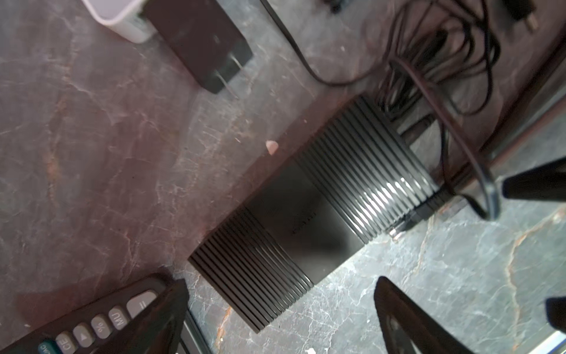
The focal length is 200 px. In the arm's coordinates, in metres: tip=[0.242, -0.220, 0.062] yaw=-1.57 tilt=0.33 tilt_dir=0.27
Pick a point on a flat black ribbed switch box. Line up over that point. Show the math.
Flat black ribbed switch box: at (312, 214)
Where the gripper would land: (283, 257)
Gap right in the image: about 0.017 m
Gap up in the image: about 0.026 m
Image right, in the arm's axes = (cos(yaw), sin(yaw)) = (cos(-1.57), sin(-1.57)) = (0.001, -1.000)
Image up, in the arm's axes = (-sin(yaw), cos(yaw)) = (1.000, 0.001)
Move = gap right * image right + gap up * image up = 0.017 * (0.001, -1.000) + 0.026 * (1.000, 0.001) = (0.026, -0.017) m
Goal = tip + move = (0.242, -0.220) + (0.026, -0.017) = (0.268, -0.237) m
Distance to move = sqrt(0.026^2 + (-0.017)^2) = 0.031 m
Lined up before moving (within 0.02 m)? 0.031 >= 0.02, so no
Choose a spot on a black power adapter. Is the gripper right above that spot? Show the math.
Black power adapter: at (199, 40)
Where the gripper would land: (283, 257)
Gap right in the image: about -0.045 m
Gap up in the image: about 0.116 m
Image right, in the arm's axes = (cos(yaw), sin(yaw)) = (cos(-1.57), sin(-1.57)) = (0.001, -1.000)
Image up, in the arm's axes = (-sin(yaw), cos(yaw)) = (1.000, 0.001)
Move = gap right * image right + gap up * image up = -0.045 * (0.001, -1.000) + 0.116 * (1.000, 0.001) = (0.116, 0.045) m
Goal = tip + move = (0.242, -0.220) + (0.116, 0.045) = (0.358, -0.175) m
Distance to move = sqrt(0.116^2 + 0.045^2) = 0.124 m
Lined up (within 0.02 m)? 0.124 >= 0.02, so no
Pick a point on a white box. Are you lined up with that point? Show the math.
White box: at (119, 15)
Where the gripper would land: (283, 257)
Gap right in the image: about -0.090 m
Gap up in the image: about 0.131 m
Image right, in the arm's axes = (cos(yaw), sin(yaw)) = (cos(-1.57), sin(-1.57)) = (0.001, -1.000)
Image up, in the arm's axes = (-sin(yaw), cos(yaw)) = (1.000, 0.001)
Move = gap right * image right + gap up * image up = -0.090 * (0.001, -1.000) + 0.131 * (1.000, 0.001) = (0.131, 0.090) m
Goal = tip + move = (0.242, -0.220) + (0.131, 0.090) = (0.373, -0.130) m
Distance to move = sqrt(0.131^2 + 0.090^2) = 0.159 m
Lined up (within 0.02 m)? 0.159 >= 0.02, so no
